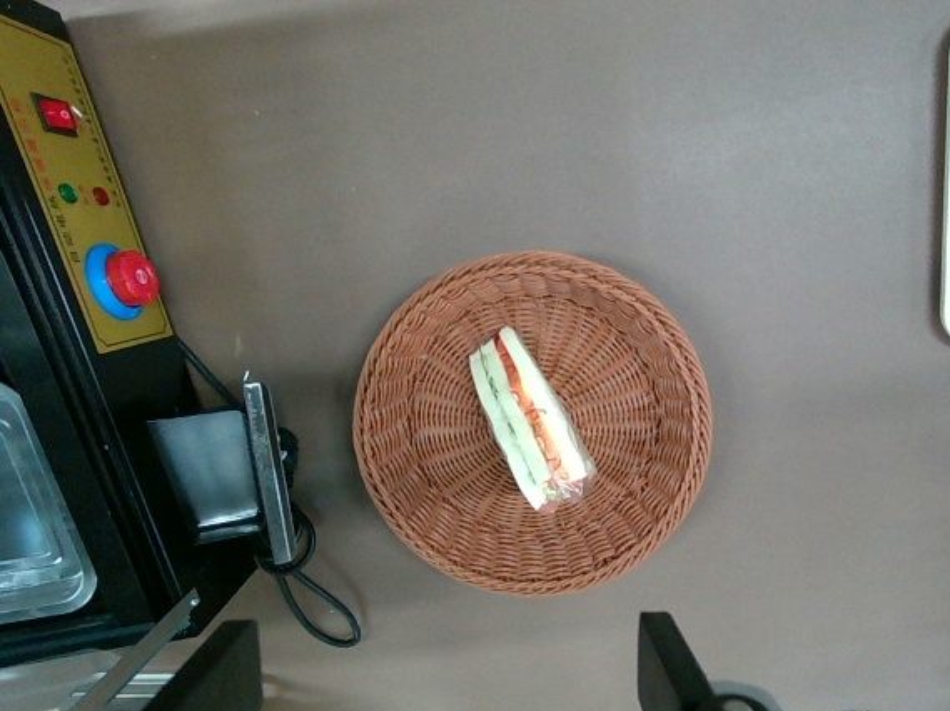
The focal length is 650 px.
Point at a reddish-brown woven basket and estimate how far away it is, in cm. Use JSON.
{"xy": [610, 349], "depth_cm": 55.2}
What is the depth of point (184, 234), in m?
0.55
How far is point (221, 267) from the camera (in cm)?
55.4
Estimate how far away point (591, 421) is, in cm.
57.0
